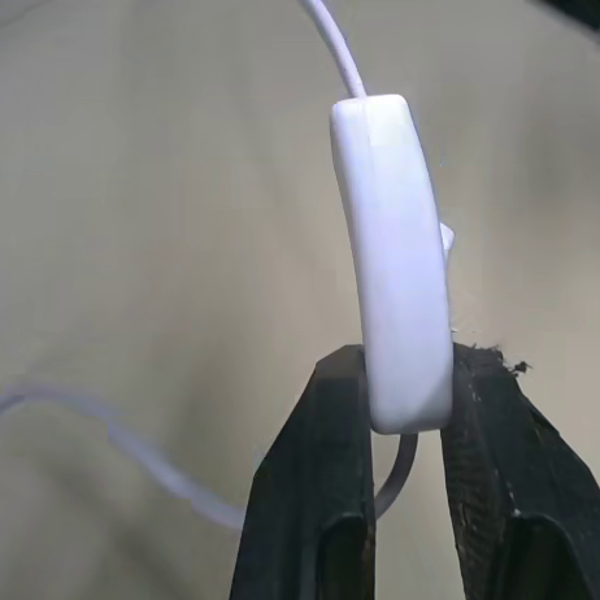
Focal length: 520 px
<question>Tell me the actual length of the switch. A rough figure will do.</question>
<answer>~0.06m</answer>
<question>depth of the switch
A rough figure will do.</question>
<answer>~0.08m</answer>
